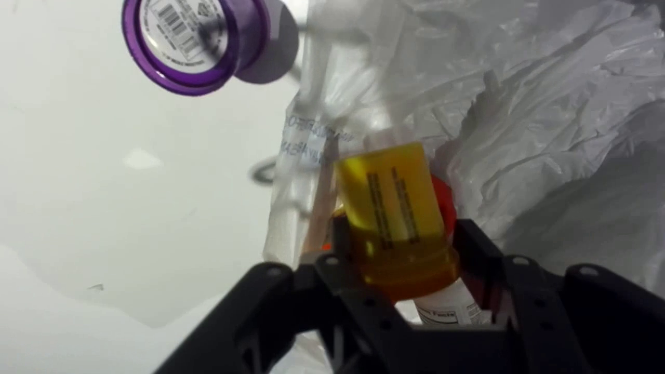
Determine whether the yellow tub at column 397, row 208 is wider than 2 cm.
(A) Yes (B) No
Answer:
A
Roughly how far is the yellow tub at column 397, row 208 from the purple tub at column 181, row 36 in the actual scene?
(A) 10.8 cm (B) 6.0 cm
Answer:
A
What's the overall length of the yellow tub at column 397, row 208?
(A) 11.7 cm (B) 3.0 cm (C) 1.6 cm (D) 6.0 cm
Answer:
D
